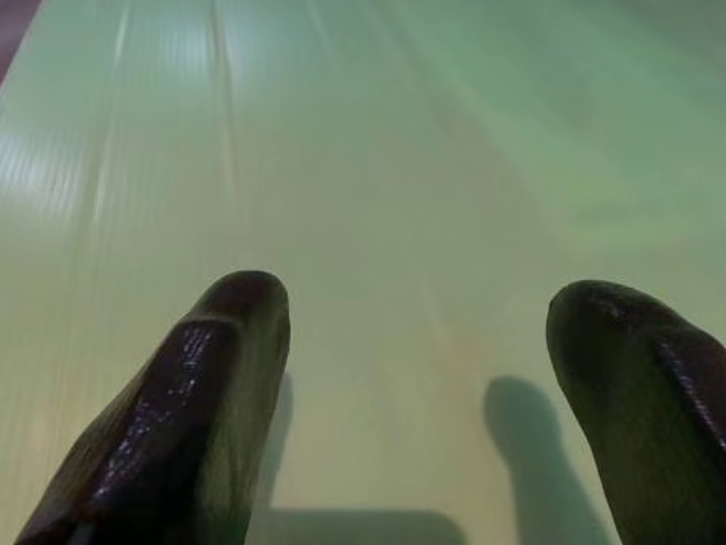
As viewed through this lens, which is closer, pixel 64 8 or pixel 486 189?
pixel 486 189

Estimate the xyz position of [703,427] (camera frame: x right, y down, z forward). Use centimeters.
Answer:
(3.5, 1.6, 6.3)

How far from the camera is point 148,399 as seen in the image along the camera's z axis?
0.07 metres

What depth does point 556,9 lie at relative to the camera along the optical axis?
333 millimetres

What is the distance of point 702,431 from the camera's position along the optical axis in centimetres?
6.3

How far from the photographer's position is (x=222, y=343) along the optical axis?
0.07 metres

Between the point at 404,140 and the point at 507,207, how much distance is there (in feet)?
0.16

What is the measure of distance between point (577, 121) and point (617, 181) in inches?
1.60

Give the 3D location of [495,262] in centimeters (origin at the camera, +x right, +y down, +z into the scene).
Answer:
(3.7, -0.3, 17.2)

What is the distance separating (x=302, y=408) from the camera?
0.13m

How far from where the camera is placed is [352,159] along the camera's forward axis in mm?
206

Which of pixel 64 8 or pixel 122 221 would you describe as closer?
pixel 122 221

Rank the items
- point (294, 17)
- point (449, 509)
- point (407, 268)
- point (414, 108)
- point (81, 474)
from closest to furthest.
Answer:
point (81, 474) < point (449, 509) < point (407, 268) < point (414, 108) < point (294, 17)

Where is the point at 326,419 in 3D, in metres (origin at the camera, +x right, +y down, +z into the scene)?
(-0.007, 0.031, 0.131)

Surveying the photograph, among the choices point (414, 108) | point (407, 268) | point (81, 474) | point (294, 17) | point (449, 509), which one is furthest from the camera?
point (294, 17)

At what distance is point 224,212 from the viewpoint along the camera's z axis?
181 millimetres

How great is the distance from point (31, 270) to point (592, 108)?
210 millimetres

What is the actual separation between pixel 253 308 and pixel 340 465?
0.166ft

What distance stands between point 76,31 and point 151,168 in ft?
0.38

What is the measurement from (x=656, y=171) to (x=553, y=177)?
0.137 feet

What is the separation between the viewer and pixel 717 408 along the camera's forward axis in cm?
6.3

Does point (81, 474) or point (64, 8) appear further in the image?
point (64, 8)

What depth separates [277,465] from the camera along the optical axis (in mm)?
123
